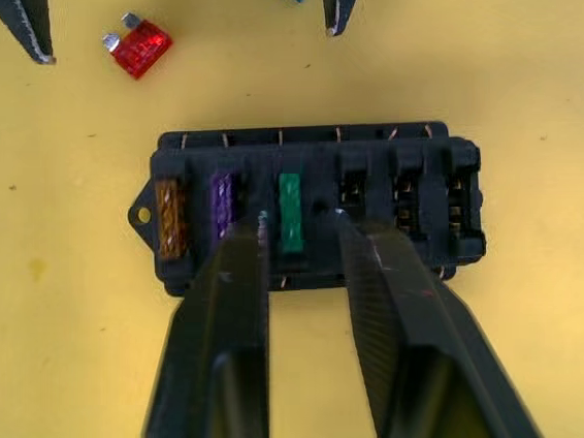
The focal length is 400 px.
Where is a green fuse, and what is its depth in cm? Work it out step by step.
Position in the image: (290, 213)
Edges: (288, 173), (293, 252)
Size in pixels = sqrt((293 - 288)^2 + (252 - 173)^2) = 79 px
True size ≈ 2.2 cm
Distance from the camera = focal length * true size / size in pixels = 400 * 2.2 / 79 = 11.1 cm
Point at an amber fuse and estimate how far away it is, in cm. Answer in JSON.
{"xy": [171, 217], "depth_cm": 11.2}
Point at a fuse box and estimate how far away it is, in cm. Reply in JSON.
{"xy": [314, 211], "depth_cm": 11.7}
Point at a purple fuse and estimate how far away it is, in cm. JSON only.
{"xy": [223, 204], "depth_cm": 11.2}
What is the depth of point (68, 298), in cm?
13.1
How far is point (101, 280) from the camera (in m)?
0.132
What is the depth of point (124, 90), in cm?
13.8
